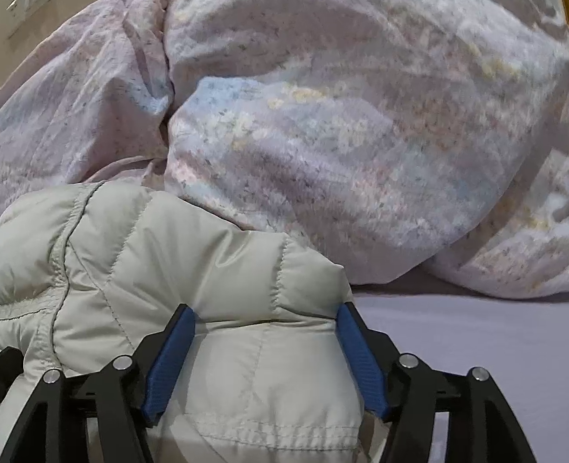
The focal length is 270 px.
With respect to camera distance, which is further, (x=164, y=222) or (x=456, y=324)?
(x=456, y=324)

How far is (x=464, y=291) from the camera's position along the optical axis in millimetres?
194

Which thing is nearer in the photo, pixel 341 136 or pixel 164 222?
pixel 164 222

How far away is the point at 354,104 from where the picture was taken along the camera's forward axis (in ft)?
0.52

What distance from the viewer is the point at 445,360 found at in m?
0.15

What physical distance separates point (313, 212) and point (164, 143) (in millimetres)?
157

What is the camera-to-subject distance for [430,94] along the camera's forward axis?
134 mm

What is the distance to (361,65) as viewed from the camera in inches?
5.77

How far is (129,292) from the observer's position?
0.344 ft

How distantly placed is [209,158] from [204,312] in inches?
4.11

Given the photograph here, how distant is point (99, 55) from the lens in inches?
6.84

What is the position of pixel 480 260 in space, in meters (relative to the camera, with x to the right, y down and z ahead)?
(0.158, 0.021, 0.171)

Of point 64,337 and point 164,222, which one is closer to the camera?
point 64,337

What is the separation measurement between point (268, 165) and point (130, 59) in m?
0.18

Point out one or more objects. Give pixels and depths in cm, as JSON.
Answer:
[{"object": "rumpled lilac floral duvet", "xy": [354, 113], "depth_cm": 15.9}, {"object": "jacket", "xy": [181, 255], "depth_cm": 12.0}]

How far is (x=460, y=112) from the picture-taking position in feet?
0.43

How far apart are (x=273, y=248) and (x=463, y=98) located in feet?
0.50

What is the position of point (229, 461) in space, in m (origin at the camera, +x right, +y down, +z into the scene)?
(-0.017, 0.076, 0.063)
